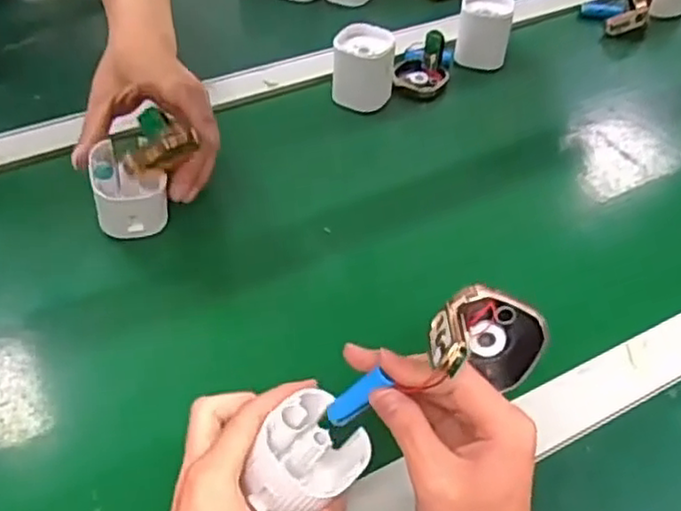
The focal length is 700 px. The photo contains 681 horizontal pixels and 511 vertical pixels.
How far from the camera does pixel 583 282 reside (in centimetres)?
135.3

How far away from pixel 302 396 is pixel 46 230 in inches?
12.14

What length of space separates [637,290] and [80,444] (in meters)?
1.086

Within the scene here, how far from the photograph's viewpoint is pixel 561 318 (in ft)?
4.597

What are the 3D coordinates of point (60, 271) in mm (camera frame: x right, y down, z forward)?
(-220, 12, 547)

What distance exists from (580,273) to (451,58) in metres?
0.723

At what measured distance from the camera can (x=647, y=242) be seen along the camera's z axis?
4.121ft

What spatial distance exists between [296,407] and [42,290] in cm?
26.2

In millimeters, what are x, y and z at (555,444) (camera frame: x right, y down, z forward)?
(138, 121, 448)

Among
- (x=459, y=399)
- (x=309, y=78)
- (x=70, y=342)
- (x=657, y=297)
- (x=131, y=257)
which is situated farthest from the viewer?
(x=657, y=297)

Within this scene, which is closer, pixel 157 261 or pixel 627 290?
pixel 157 261

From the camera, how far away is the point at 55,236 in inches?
22.37

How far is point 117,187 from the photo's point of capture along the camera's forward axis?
0.539m

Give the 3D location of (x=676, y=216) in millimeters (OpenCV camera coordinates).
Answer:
(586, -67, 1216)

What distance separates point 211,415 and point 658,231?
1069 millimetres

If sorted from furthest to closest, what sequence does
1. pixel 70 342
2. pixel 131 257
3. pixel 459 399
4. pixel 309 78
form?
pixel 309 78 → pixel 131 257 → pixel 70 342 → pixel 459 399

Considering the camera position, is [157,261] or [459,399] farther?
[157,261]

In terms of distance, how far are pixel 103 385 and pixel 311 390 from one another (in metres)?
0.199

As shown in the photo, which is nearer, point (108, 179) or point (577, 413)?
point (577, 413)

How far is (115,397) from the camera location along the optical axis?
50.9 cm

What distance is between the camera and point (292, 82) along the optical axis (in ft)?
2.389

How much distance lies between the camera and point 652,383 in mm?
476

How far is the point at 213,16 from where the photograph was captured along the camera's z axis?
91.2 centimetres
